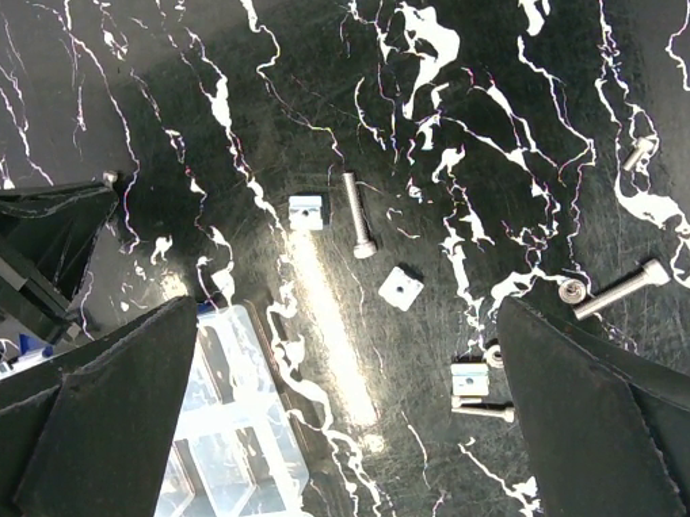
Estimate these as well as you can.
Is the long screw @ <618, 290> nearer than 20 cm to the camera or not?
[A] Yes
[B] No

B

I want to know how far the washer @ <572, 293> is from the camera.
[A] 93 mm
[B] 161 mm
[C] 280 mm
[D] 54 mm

C

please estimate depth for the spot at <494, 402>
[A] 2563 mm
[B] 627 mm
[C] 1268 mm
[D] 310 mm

D

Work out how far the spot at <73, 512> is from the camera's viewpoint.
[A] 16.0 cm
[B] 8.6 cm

B

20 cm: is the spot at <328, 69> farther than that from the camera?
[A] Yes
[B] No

A

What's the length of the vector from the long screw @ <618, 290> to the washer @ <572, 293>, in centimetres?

2.2 cm

